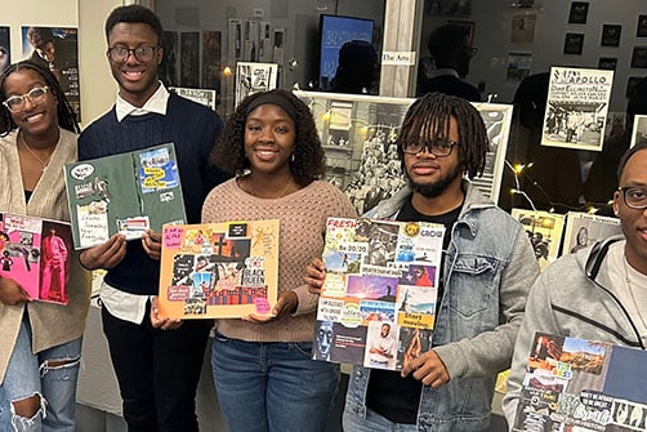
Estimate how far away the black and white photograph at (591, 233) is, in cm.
238.9
